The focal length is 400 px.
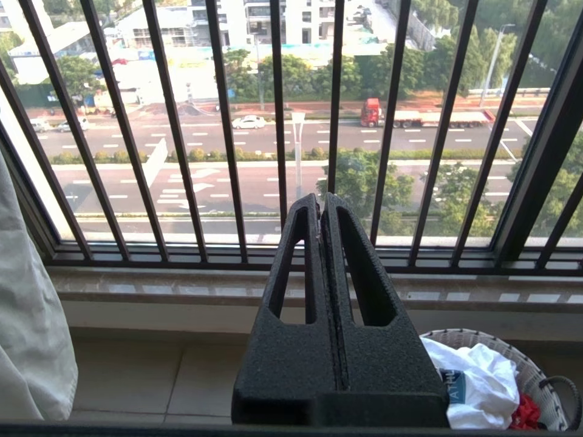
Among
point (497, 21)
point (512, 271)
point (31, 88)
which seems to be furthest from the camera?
point (512, 271)

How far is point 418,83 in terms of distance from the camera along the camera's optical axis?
0.867 metres

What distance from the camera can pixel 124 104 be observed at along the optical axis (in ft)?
3.054

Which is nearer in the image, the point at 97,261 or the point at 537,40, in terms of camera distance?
the point at 537,40

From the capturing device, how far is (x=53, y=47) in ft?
2.787

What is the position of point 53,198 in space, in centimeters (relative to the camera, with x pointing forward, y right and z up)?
(118.4, -72.2, 6.2)

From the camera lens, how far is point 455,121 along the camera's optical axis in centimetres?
92.4

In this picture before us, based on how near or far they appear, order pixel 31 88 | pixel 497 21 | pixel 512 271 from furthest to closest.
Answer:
pixel 512 271 → pixel 31 88 → pixel 497 21

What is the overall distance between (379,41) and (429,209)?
0.497 m

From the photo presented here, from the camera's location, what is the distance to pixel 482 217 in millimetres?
1141

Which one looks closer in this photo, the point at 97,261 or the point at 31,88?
the point at 31,88

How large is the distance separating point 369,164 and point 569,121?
45.0 cm

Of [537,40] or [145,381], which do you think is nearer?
[537,40]

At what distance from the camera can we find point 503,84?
2.818 feet

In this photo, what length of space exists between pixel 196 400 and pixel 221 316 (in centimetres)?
26.0

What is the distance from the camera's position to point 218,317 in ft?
4.233

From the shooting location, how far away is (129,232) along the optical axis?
4.086 ft

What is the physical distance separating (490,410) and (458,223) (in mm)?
530

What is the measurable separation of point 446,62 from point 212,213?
71.1 centimetres

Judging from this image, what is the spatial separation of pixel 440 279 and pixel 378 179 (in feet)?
1.321

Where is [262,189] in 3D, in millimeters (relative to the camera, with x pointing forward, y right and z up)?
(1090, -83, 81)

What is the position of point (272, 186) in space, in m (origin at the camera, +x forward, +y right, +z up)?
(1.082, -0.054, 0.088)

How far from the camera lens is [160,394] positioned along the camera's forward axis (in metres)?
1.208
